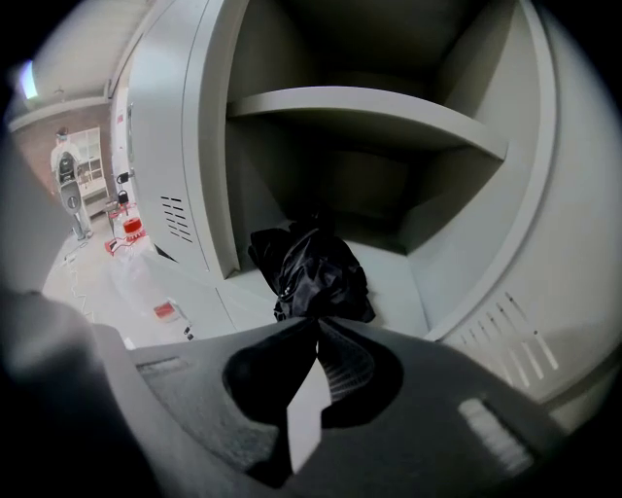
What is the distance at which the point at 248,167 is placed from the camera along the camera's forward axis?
0.19 metres

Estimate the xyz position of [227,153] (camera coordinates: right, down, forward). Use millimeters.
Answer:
(-103, -113, 146)

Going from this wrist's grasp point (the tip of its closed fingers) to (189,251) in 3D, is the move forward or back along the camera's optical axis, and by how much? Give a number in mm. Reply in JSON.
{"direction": "forward", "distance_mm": 74}

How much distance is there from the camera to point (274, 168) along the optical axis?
25.2 cm

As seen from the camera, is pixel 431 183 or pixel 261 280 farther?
pixel 431 183

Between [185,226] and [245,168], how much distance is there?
114mm

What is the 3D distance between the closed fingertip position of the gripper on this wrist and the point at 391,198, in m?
0.44

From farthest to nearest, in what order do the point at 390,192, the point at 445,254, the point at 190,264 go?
the point at 390,192 > the point at 190,264 > the point at 445,254

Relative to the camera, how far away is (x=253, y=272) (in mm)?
192

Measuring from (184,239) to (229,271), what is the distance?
8.4cm

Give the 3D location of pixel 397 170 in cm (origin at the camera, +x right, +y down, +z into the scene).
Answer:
(25.1, -22.4, 37.1)

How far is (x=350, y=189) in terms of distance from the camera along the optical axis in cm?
44.0

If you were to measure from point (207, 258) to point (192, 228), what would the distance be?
4.3 centimetres

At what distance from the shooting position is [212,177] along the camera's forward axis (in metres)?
0.12

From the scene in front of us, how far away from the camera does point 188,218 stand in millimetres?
142

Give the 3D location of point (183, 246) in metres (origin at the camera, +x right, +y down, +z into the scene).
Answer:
(-0.198, 0.000, 0.181)

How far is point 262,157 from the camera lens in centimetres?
21.1

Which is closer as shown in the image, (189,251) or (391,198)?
(189,251)

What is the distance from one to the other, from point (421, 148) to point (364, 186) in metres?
0.23

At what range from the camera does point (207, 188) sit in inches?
4.60

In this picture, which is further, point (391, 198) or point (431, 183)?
point (391, 198)

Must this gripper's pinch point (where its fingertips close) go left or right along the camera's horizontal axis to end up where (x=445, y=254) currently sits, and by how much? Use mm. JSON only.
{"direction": "right", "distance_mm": 185}

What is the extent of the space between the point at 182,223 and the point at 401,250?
407mm

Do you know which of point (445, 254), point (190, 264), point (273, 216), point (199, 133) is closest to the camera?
point (199, 133)

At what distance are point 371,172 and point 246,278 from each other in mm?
432

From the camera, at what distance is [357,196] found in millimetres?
445

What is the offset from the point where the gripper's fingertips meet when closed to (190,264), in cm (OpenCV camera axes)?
(-19.1, -2.5, 9.1)
